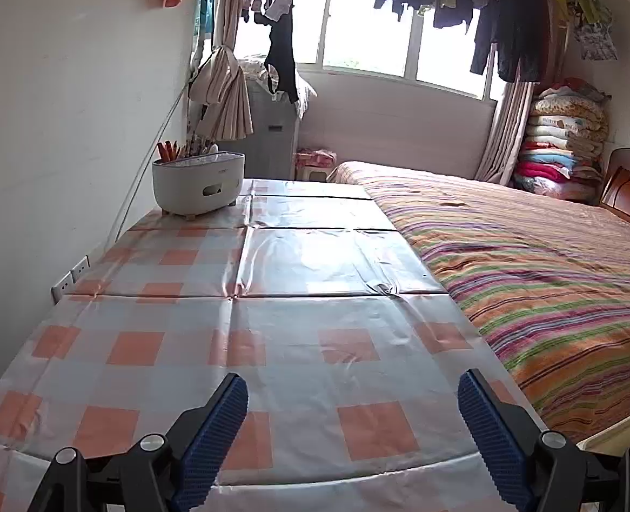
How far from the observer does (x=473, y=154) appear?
2.692m

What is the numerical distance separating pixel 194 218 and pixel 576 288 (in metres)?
0.764

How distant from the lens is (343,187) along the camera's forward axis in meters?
0.986

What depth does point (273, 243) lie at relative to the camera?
0.570 metres

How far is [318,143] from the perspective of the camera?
2608 millimetres

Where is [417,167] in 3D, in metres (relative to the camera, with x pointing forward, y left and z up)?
(2.735, -0.879, 0.789)

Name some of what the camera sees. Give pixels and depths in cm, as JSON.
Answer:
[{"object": "table", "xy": [299, 352], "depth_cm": 31.9}, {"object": "striped cover", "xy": [569, 276], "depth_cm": 51.5}]

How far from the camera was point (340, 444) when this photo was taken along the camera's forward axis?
8.66 inches

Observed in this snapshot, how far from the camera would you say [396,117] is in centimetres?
256.3

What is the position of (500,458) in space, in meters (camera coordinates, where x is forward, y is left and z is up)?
(0.069, -0.051, -0.056)

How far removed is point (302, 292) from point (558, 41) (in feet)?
11.755

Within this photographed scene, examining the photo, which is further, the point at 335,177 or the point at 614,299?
the point at 335,177

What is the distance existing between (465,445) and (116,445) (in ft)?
0.913

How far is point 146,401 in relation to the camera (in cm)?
24.0

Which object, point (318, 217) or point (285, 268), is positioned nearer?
point (285, 268)

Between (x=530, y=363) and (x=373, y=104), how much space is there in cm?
260.0

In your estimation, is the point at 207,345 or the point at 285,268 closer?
the point at 207,345

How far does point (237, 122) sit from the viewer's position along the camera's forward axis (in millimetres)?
1663
